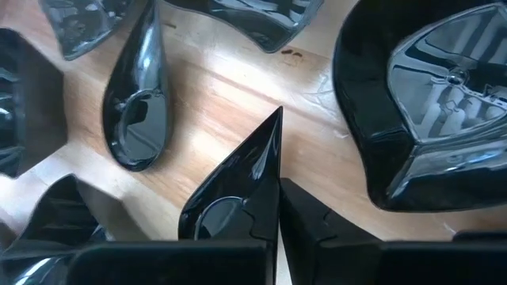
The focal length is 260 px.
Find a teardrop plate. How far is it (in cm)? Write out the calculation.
Pixel: (136, 104)
Endpoints: (135, 24), (135, 171)
Size in pixels = 171 - 24 = 147 px
Actual size ≈ 8.0 cm
Distance from the camera = focal length * actual size / size in pixels = 260 * 8.0 / 147 = 14.1 cm
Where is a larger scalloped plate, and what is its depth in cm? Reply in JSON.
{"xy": [432, 119], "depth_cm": 9.5}
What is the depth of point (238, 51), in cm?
13.2
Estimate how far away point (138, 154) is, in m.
0.149
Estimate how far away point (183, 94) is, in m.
0.143
